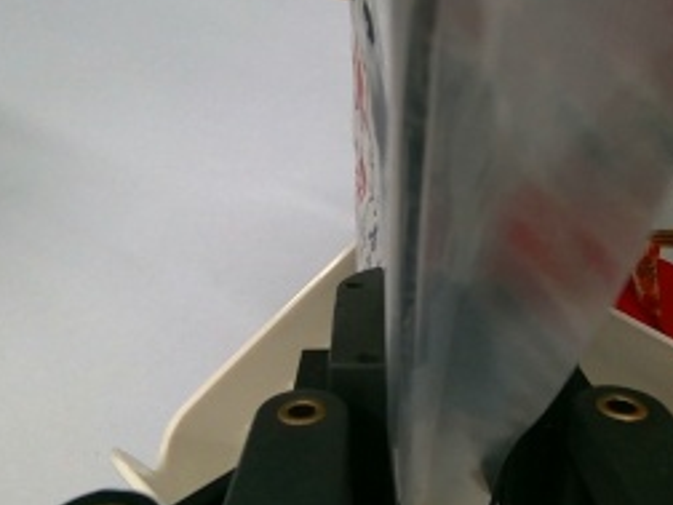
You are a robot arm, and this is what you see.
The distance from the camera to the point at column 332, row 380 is 8 cm.
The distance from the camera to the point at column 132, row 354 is 29 cm.
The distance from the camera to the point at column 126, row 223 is 36 cm.
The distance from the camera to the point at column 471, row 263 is 6 cm.
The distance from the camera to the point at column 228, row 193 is 36 cm.
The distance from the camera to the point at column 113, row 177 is 39 cm.
